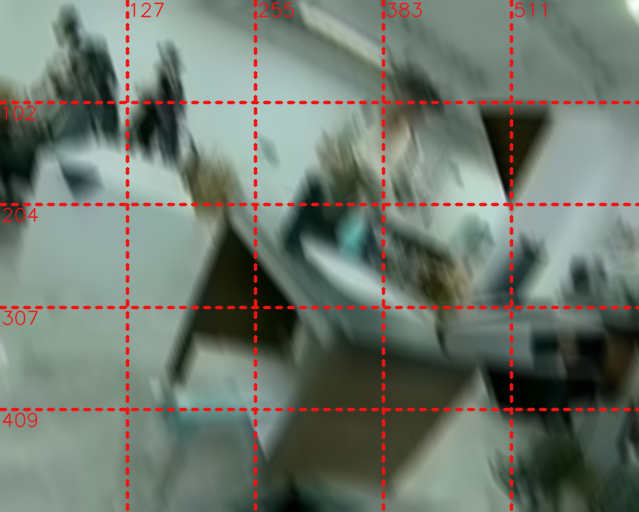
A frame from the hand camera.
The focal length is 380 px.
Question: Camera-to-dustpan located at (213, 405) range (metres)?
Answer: 0.34 m

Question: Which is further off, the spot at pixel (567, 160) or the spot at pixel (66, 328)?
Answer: the spot at pixel (567, 160)

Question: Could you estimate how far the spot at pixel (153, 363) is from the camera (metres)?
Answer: 1.40 m

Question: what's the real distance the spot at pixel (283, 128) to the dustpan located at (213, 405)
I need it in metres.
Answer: 5.02 m

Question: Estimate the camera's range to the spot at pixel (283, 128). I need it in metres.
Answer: 4.98 m

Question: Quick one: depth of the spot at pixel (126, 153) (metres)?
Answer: 2.36 m

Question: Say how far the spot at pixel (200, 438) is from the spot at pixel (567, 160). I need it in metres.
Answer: 3.60 m

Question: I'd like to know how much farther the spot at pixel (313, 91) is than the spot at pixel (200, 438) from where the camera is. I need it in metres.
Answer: 3.80 m

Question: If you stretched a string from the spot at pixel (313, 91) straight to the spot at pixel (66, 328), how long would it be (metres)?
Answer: 4.50 m

